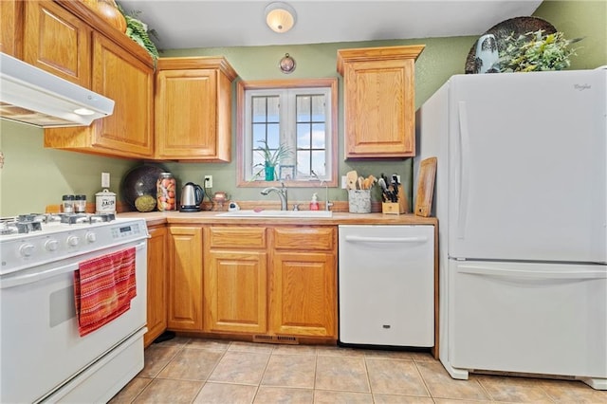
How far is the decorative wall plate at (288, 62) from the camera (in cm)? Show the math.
Opposite edges: (293, 57), (281, 71)
Physical size ≈ 16.3 cm
Apparent size = √((293 - 281)² + (71 - 57)²) = 18 px
Focal length ≈ 290 px
Depth = focal length × physical size / apparent size = 290 × 16.3 / 18 = 262.6 cm
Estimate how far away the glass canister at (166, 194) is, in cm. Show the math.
Opposite edges: (166, 172), (167, 210)
Physical size ≈ 33.5 cm
Apparent size = √((167 - 166)² + (210 - 172)²) = 38 px
Depth = focal length × physical size / apparent size = 290 × 33.5 / 38 = 255.7 cm
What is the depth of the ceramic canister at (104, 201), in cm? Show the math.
Opposite edges: (105, 188), (105, 213)
Physical size ≈ 18.9 cm
Apparent size = 213 - 188 = 25 px
Depth = focal length × physical size / apparent size = 290 × 18.9 / 25 = 219.2 cm
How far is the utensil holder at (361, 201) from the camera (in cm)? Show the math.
Opposite edges: (359, 189), (360, 213)
Physical size ≈ 19.5 cm
Apparent size = √((360 - 359)² + (213 - 189)²) = 24 px
Depth = focal length × physical size / apparent size = 290 × 19.5 / 24 = 235.6 cm
